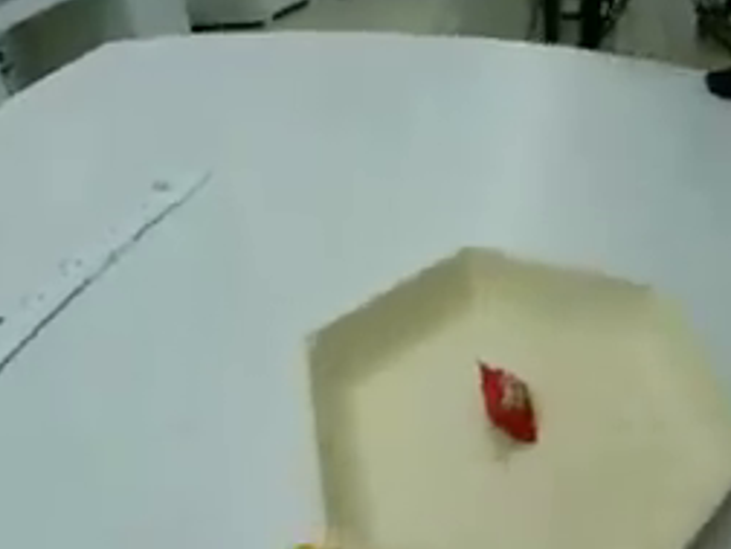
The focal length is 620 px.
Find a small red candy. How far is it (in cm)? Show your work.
Pixel: (506, 393)
Opposite edges: (502, 369), (516, 440)
Size in pixels = √((516 - 502)² + (440 - 369)²) = 72 px
True size ≈ 3.4 cm
Distance = focal length × true size / size in pixels = 620 × 3.4 / 72 = 29.3 cm
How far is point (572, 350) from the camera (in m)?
0.319
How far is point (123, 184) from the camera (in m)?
0.540
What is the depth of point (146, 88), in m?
0.764
